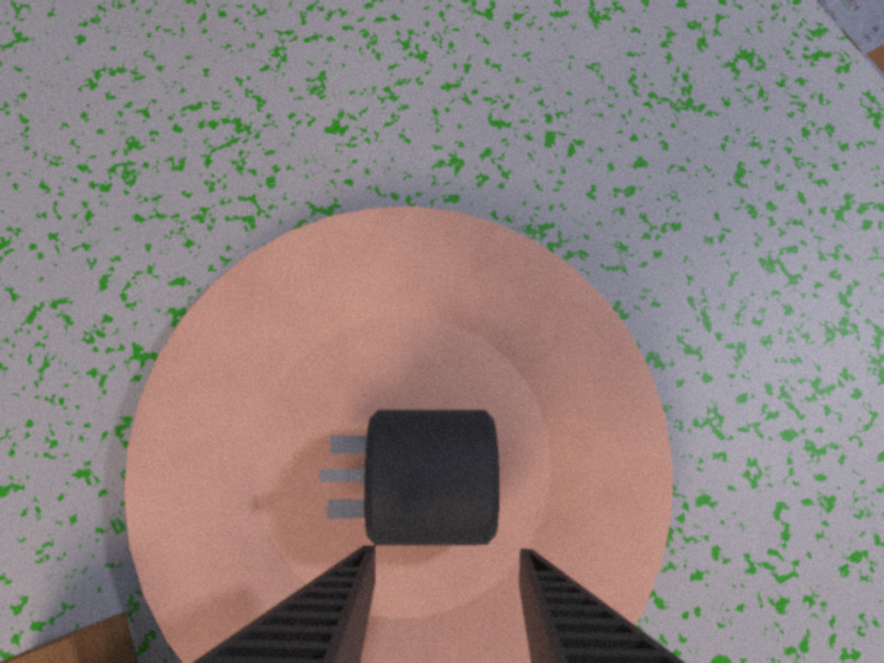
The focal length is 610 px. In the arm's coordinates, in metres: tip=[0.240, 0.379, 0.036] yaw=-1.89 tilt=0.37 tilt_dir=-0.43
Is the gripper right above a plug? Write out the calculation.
Plug: at (422, 478)
Spot straight below the gripper: (441, 545)
Offset right in the image ≈ -0.008 m
Offset up in the image ≈ 0.024 m
Image right, in the arm's axes = (cos(yaw), sin(yaw)) = (cos(-1.89), sin(-1.89)) = (-0.314, -0.949)
Image up, in the arm's axes = (-sin(yaw), cos(yaw)) = (0.949, -0.314)
Move = offset right × image right + offset up × image up = -0.008 × (-0.314, -0.949) + 0.024 × (0.949, -0.314) = (0.025, 0.000) m
New position = tip + move = (0.240, 0.379) + (0.025, 0.000) = (0.265, 0.379) m
Length of the move = √(0.025² + 0.000²) = 0.025 m
Lined up (within 0.02 m)? 0.025 ≥ 0.02, so no
